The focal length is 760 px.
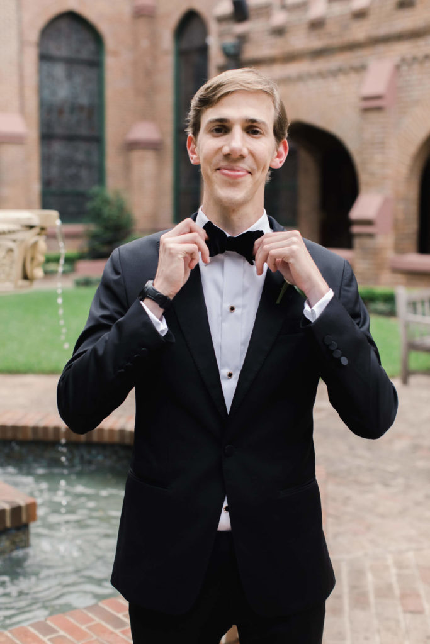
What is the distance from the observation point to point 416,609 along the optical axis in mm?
3590

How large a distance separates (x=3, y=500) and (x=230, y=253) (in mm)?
2609

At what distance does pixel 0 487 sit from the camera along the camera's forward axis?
4.20 m

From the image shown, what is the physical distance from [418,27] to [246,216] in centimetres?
1357

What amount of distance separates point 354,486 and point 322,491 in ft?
4.64

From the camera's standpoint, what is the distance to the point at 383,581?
12.8 feet

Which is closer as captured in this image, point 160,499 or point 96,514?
point 160,499

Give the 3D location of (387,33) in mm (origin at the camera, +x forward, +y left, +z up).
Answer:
(14461, -3273, 5488)

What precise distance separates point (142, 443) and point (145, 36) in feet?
71.8

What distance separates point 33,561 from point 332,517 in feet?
6.11

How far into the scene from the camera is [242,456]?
1875 mm

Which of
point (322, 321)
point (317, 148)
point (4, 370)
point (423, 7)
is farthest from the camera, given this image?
point (317, 148)

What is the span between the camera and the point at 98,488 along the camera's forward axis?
203 inches

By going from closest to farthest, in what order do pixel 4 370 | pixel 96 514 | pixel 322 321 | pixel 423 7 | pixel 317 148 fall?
pixel 322 321 → pixel 96 514 → pixel 4 370 → pixel 423 7 → pixel 317 148

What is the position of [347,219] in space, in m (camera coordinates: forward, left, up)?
(18.77, -3.25, 2.53)

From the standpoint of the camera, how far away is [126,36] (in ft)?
72.4

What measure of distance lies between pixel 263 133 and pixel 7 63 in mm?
20108

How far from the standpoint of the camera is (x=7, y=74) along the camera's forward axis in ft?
66.2

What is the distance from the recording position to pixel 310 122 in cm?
1598

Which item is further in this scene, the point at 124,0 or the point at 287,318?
the point at 124,0

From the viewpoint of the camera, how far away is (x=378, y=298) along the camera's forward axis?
13.9 metres

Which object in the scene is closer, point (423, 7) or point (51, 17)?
point (423, 7)

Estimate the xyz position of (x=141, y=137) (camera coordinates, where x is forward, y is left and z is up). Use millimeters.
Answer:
(22031, 2129, 5341)
